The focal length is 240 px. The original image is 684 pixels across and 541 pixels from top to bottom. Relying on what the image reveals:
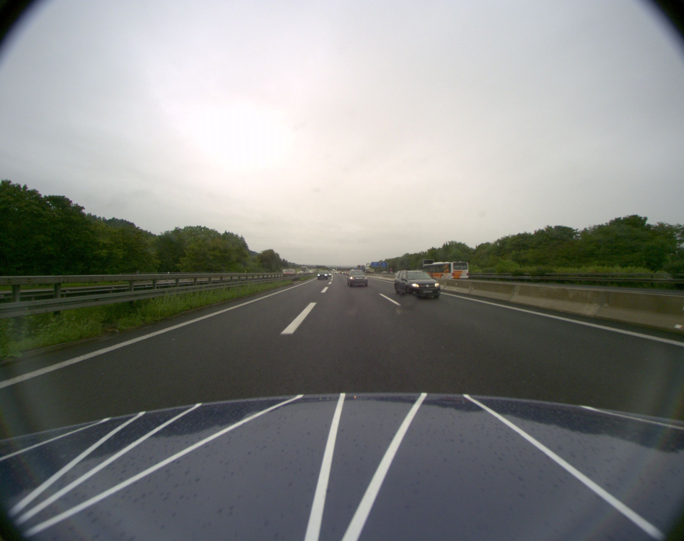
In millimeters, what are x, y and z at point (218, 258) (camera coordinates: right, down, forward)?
(-28440, -3260, 54534)

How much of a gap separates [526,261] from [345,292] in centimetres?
5751

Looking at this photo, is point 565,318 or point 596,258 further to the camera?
point 596,258

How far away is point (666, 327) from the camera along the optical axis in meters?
5.49

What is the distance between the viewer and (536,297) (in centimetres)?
929

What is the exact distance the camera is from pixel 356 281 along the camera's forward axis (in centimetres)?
2409

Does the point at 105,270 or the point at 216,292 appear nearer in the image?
the point at 216,292

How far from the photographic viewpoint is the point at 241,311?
10.8 meters

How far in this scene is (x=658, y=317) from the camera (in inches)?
226

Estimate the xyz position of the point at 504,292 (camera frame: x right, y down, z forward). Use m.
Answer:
(7.46, 0.88, 11.13)

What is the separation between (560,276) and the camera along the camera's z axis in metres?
26.0

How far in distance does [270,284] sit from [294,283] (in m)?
8.83

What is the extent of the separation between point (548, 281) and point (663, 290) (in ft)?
34.1

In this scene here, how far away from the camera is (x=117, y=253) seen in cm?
2899

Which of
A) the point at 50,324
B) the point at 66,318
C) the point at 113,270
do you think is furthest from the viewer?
the point at 113,270

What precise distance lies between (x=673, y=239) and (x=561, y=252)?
562 inches

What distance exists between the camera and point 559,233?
5639 centimetres

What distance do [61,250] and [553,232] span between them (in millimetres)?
87190

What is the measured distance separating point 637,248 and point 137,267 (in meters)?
80.6

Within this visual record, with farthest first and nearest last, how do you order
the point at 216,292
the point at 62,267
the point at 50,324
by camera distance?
1. the point at 62,267
2. the point at 216,292
3. the point at 50,324

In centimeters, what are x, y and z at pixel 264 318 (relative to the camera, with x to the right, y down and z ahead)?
(-292, 168, 894)

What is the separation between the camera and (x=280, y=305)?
1223cm

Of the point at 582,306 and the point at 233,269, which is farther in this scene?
the point at 233,269
